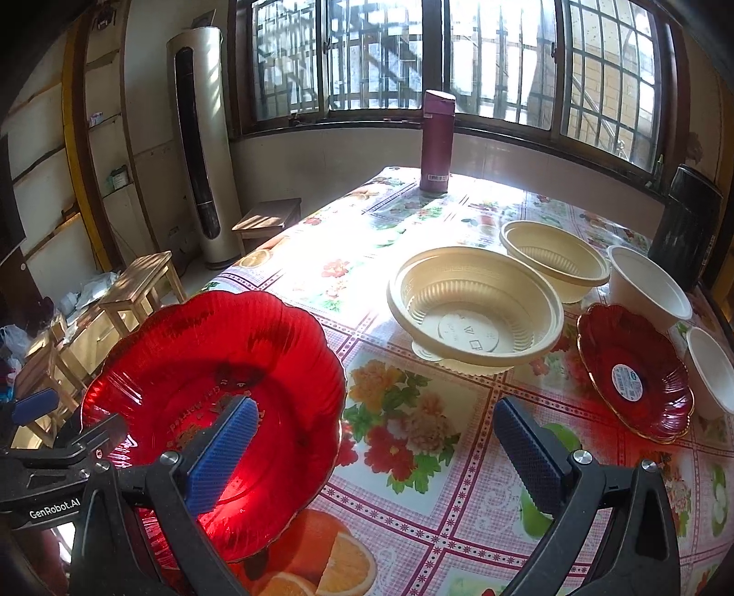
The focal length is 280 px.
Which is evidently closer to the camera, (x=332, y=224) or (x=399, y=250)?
(x=399, y=250)

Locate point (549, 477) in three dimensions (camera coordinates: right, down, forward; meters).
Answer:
(0.051, 0.047, 0.061)

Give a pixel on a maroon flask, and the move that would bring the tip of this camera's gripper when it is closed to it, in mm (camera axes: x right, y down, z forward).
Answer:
[437,142], offset (125, -383, 351)

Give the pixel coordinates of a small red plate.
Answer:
(633, 372)

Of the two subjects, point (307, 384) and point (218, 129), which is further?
point (218, 129)

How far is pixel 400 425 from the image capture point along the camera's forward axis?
17.6cm

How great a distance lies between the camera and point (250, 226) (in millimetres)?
1142

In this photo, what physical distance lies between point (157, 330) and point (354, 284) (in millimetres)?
199

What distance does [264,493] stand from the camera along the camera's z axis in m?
0.13

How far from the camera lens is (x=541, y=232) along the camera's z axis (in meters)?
0.32

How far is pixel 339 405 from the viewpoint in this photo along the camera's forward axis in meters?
0.14

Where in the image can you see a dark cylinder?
(684, 225)

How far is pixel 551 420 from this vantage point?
6.62 inches

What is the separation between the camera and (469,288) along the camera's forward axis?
270mm

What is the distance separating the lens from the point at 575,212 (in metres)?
0.51

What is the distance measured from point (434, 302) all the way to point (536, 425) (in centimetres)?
19.2

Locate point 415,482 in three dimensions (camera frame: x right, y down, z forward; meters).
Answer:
(0.024, 0.098, 0.144)

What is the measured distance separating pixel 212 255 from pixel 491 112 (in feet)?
6.27

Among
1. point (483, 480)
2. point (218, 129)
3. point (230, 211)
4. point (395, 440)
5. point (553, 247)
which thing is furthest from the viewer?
point (230, 211)

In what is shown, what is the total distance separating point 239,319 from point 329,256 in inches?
6.23
